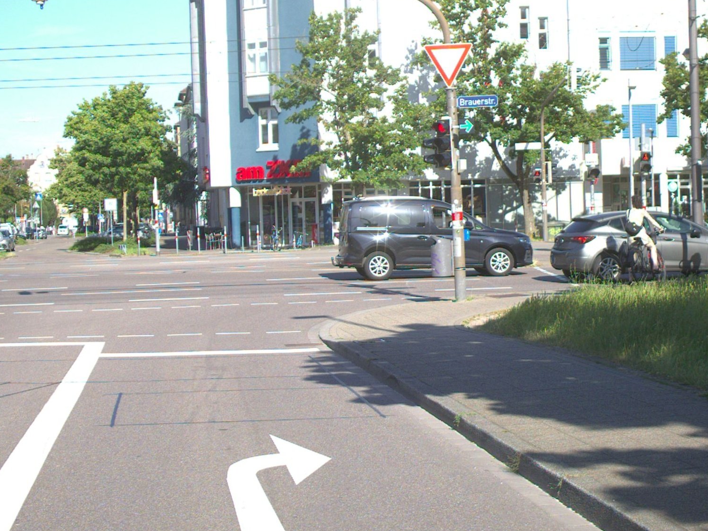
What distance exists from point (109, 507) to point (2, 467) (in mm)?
1850

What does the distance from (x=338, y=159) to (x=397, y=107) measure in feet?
25.5

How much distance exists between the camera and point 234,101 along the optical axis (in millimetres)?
77526

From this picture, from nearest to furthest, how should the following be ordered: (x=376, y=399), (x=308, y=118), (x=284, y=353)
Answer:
(x=376, y=399) < (x=284, y=353) < (x=308, y=118)

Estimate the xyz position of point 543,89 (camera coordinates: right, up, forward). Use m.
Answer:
(8.16, 7.53, 69.47)

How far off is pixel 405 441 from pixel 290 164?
2558 inches

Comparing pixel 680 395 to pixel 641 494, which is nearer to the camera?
pixel 641 494

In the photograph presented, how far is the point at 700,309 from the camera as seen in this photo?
1661cm

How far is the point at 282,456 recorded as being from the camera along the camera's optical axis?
35.5ft

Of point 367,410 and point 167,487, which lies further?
point 367,410

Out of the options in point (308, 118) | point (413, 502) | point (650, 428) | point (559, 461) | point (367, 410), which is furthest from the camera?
point (308, 118)

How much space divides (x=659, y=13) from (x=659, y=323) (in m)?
65.6

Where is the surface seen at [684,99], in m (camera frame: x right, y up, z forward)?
(14.09, 7.03, 68.62)

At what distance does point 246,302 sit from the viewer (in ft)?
96.5

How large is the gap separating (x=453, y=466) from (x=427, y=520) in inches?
74.5

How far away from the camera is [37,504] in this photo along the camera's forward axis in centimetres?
910

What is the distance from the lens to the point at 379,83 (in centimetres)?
6725

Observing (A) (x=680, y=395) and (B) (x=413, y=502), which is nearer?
(B) (x=413, y=502)

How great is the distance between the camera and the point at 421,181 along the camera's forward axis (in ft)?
254

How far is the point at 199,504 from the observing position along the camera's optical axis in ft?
29.5

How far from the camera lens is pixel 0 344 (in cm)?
2159

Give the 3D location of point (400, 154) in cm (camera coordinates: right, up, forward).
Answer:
(186, 440, 6469)

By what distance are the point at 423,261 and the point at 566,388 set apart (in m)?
22.9
